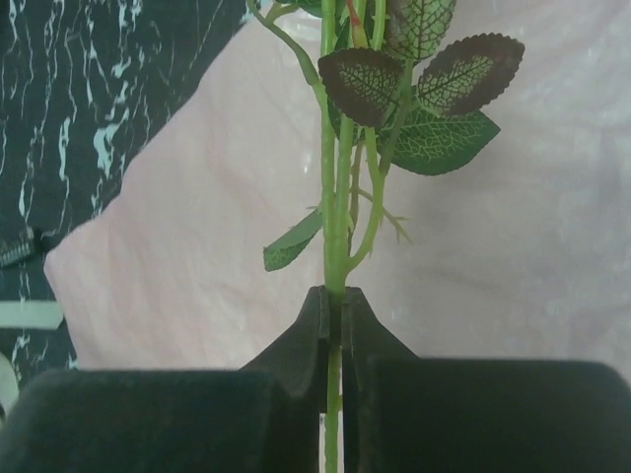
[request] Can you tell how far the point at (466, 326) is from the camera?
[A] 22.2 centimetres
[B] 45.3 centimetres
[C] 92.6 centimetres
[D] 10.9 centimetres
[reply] [A] 22.2 centimetres
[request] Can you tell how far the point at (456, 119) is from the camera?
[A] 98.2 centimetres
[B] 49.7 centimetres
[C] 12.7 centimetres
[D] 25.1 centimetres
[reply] [C] 12.7 centimetres
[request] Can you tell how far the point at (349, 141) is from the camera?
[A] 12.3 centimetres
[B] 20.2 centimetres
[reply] [A] 12.3 centimetres
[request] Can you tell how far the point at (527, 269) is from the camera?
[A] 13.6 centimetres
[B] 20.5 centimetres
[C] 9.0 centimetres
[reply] [B] 20.5 centimetres
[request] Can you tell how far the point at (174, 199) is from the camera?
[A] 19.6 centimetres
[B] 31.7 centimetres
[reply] [B] 31.7 centimetres
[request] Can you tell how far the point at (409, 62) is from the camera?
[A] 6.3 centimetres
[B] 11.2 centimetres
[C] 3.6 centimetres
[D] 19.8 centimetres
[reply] [B] 11.2 centimetres
